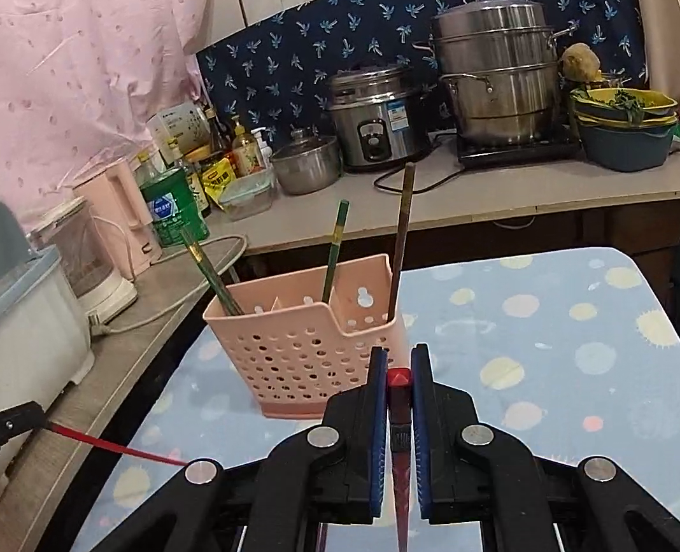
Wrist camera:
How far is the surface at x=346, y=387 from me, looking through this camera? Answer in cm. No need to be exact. 39 centimetres
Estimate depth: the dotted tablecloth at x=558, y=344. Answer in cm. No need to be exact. 38 centimetres
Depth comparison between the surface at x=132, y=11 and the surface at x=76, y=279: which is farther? The surface at x=132, y=11
